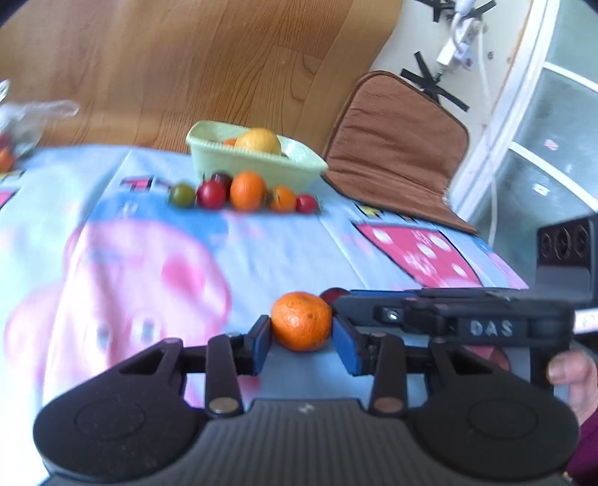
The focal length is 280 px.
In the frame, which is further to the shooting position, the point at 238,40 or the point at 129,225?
the point at 238,40

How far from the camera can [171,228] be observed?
210 mm

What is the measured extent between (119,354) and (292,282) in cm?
13.4

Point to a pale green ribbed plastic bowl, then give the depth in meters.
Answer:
(262, 165), 0.284 meters

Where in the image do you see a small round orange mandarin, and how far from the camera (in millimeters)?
(301,320), 143 millimeters

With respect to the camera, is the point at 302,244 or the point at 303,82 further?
the point at 303,82

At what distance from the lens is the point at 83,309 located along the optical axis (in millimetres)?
119

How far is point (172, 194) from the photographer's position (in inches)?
9.00

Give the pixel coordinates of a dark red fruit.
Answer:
(335, 294)

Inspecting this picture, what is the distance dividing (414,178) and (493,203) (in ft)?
0.818

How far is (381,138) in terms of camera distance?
498 millimetres

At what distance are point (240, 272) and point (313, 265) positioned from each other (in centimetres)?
6.6

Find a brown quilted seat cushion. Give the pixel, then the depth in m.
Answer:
[396,150], 0.525 m

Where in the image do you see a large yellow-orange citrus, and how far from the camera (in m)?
(259, 140), 0.312 m

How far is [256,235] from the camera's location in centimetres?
24.6

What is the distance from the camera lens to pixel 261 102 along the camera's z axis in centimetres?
40.5

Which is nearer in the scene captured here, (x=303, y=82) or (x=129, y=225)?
(x=129, y=225)

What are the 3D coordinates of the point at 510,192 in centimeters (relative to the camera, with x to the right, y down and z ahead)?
(52.6, -16.7, 56.1)

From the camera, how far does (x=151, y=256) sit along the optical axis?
0.583ft

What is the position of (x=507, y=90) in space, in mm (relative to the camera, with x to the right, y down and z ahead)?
(538, -445, 492)

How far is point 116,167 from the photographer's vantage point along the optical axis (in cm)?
26.2

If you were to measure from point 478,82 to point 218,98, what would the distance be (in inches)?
23.33
